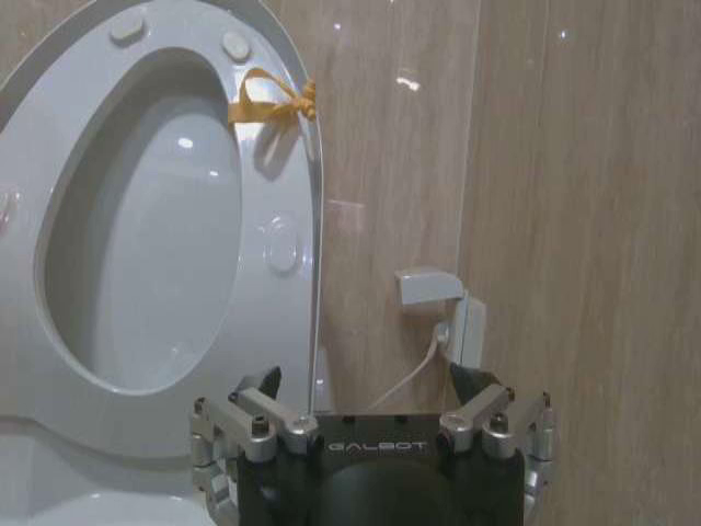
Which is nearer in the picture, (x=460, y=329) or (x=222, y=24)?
(x=222, y=24)

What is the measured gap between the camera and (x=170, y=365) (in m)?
0.431

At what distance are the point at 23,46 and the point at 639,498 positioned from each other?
1024 mm

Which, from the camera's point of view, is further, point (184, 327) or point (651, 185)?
point (184, 327)

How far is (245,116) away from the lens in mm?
408

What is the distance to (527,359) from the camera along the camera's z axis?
1.643 ft

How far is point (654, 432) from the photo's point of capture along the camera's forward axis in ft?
1.012

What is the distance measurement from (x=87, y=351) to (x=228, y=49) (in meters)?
0.320

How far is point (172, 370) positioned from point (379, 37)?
24.35 inches

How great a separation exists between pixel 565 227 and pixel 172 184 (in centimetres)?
50.2

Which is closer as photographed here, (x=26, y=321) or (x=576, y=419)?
(x=26, y=321)

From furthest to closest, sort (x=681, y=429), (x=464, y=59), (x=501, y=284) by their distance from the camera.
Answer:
1. (x=464, y=59)
2. (x=501, y=284)
3. (x=681, y=429)

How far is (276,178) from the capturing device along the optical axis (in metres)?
0.395

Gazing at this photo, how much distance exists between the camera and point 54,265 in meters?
0.391

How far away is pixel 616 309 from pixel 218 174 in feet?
1.537

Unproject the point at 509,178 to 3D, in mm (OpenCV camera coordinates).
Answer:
(260, -118, 596)

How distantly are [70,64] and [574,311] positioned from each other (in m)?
0.638

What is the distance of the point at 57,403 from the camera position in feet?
1.198

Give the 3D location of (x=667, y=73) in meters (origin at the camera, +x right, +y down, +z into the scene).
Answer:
(0.290, -0.138, 0.328)

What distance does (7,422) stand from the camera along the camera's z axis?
1.187ft

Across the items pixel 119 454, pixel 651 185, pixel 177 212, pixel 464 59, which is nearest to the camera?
pixel 651 185

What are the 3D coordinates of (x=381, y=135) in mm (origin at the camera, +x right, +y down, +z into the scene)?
(54, -213, 739)

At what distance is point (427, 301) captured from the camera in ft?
2.242
